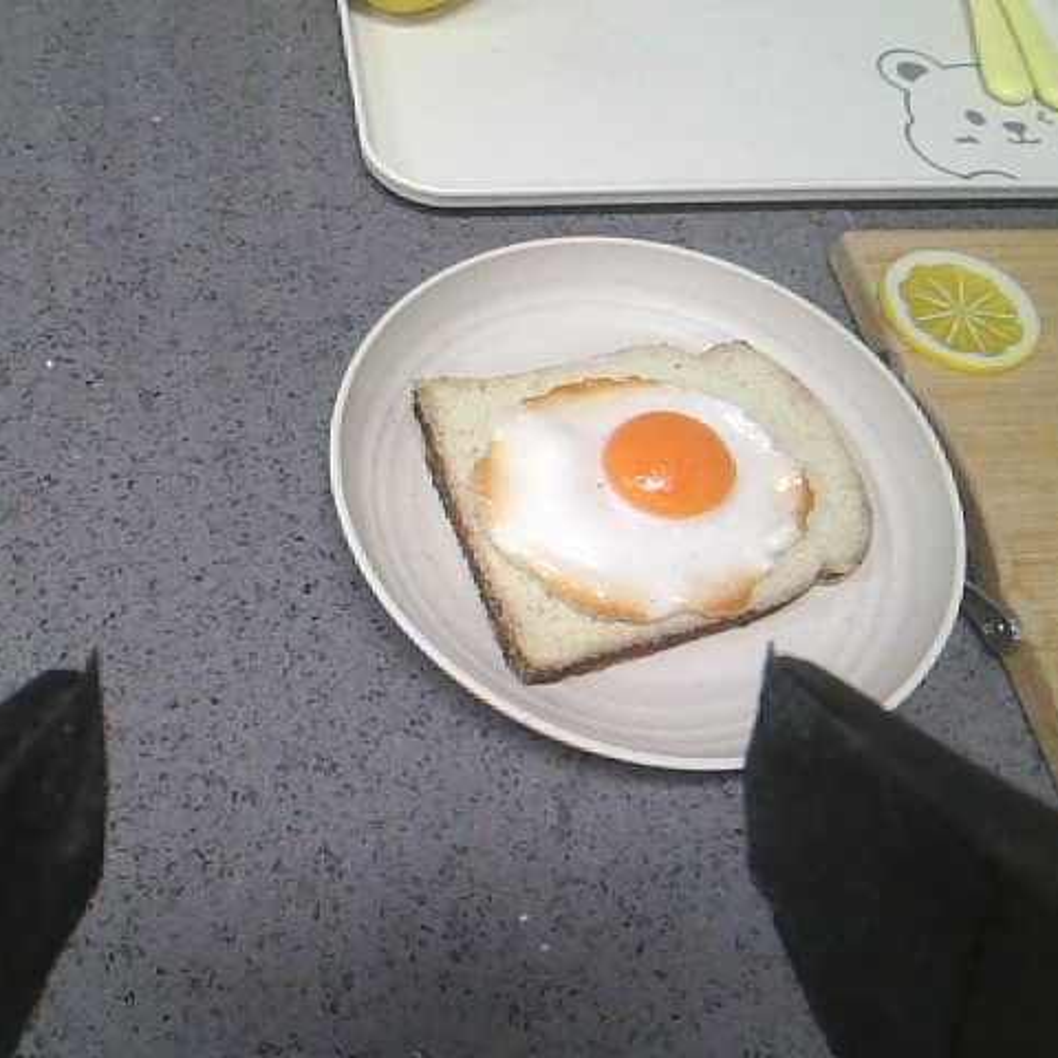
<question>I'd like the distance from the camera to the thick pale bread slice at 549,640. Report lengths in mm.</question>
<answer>The thick pale bread slice at 549,640 sits about 310 millimetres away.</answer>
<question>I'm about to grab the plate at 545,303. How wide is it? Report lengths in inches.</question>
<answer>Maybe 7.7 inches.</answer>
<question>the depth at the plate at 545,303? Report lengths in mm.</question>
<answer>The plate at 545,303 sits about 396 millimetres away.</answer>
